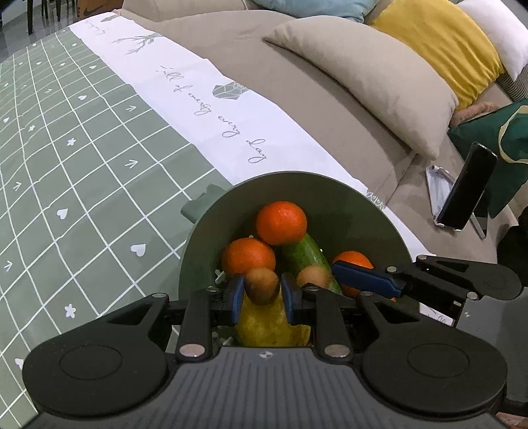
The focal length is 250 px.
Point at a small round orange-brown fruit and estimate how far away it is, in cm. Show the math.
Pixel: (281, 221)
Opposite edges: (256, 223), (307, 223)
Size in pixels = 307 - 256 = 51 px
Actual size ≈ 4.3 cm
Distance from the camera = focal length × actual size / size in pixels = 250 × 4.3 / 51 = 21.1 cm
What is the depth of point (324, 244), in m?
0.25
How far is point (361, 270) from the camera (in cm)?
16.5
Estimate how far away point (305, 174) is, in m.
0.20
